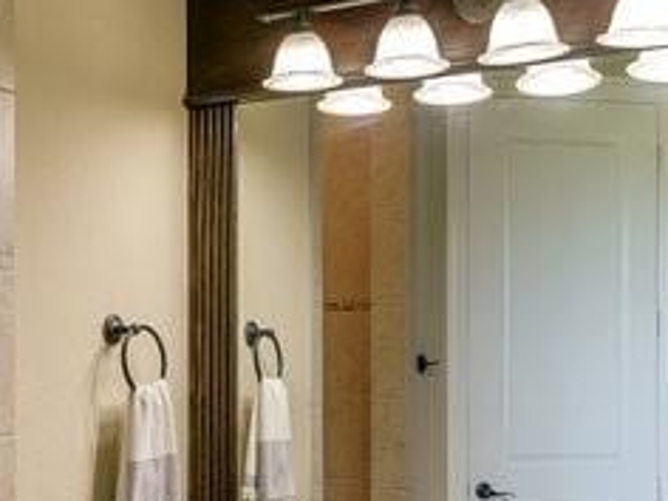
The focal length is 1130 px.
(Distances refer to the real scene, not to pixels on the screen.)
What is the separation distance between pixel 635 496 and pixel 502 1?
1.09 m

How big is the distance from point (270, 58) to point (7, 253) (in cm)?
91

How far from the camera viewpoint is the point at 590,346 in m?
2.56

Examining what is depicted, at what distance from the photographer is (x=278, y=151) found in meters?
2.85

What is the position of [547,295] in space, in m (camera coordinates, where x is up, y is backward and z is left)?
(-0.11, -2.61, -0.46)

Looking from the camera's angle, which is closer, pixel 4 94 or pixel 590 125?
pixel 4 94

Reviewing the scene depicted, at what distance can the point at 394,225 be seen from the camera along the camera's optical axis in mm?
2760

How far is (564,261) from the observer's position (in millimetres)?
2593

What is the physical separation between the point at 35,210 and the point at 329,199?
0.81 m

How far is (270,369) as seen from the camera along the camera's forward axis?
281 centimetres

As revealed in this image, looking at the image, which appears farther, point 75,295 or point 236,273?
point 236,273

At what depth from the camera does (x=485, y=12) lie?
102 inches

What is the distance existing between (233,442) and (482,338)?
2.13 feet

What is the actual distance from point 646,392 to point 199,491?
3.46ft

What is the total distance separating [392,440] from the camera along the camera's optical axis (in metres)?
2.68

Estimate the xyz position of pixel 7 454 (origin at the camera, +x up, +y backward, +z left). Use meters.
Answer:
(-0.40, -2.12, 0.64)

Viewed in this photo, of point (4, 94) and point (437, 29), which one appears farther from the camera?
point (437, 29)

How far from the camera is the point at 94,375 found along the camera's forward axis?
2.43m

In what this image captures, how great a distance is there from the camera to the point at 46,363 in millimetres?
2261

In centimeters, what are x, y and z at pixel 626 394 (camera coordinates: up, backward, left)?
(-32, -253, -62)

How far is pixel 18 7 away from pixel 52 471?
948 mm
